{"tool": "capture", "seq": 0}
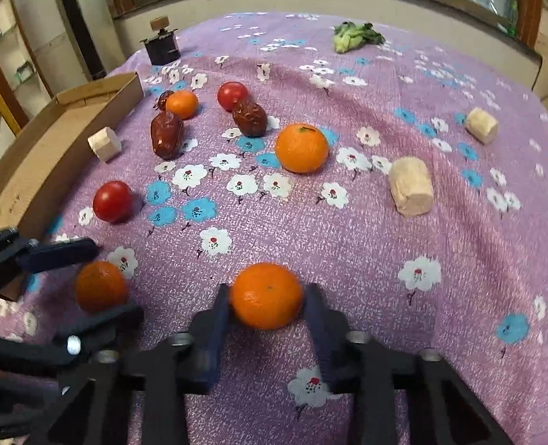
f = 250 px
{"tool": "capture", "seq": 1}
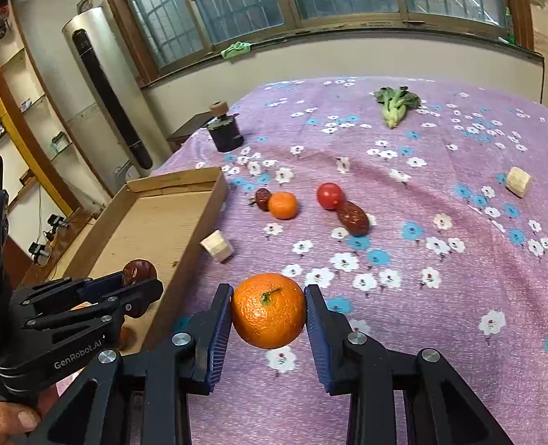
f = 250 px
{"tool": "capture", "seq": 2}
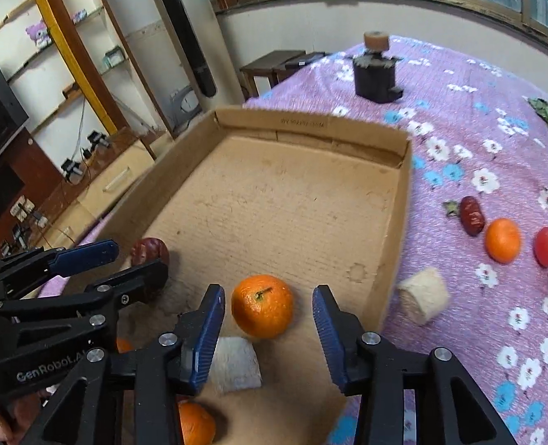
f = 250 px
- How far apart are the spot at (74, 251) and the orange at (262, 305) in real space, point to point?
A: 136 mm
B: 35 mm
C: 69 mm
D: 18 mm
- A: 136 mm
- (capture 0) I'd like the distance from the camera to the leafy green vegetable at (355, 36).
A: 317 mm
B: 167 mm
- A: 317 mm
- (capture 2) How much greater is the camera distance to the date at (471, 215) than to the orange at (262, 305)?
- 21 mm
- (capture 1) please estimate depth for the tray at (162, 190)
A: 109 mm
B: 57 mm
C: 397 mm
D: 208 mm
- C: 397 mm
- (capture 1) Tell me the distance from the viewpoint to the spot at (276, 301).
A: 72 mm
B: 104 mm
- B: 104 mm
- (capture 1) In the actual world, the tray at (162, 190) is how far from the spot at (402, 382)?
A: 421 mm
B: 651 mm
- A: 421 mm
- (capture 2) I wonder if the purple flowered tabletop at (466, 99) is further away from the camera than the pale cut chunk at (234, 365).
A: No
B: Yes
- B: Yes
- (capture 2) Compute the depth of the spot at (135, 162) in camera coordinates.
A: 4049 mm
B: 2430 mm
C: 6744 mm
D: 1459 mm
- D: 1459 mm
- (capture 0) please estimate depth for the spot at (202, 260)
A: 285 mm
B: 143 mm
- B: 143 mm
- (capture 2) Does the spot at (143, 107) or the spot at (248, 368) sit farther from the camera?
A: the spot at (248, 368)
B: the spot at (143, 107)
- B: the spot at (143, 107)
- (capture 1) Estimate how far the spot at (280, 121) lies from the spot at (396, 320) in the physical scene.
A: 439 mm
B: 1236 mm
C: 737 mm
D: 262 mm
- A: 439 mm
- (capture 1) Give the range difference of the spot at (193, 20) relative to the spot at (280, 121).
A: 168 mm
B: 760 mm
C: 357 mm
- B: 760 mm
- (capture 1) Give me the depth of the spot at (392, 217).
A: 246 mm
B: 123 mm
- A: 246 mm
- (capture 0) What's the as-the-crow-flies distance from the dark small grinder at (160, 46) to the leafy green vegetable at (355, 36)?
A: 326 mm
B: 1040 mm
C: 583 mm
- A: 326 mm
